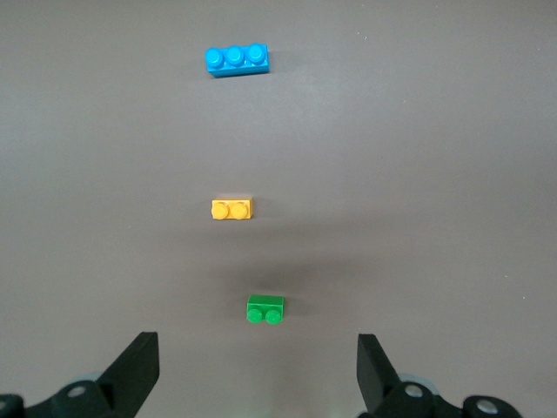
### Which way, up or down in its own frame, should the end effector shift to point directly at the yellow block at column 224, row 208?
Shift up.

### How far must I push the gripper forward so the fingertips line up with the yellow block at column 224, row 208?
Close to 38.9 centimeters.

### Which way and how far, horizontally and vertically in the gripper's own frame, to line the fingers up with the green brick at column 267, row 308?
It's 1.4 centimeters to the left and 14.0 centimeters down.

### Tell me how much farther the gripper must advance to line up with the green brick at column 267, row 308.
The green brick at column 267, row 308: 40.8 centimeters.

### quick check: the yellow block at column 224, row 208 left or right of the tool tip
Left!

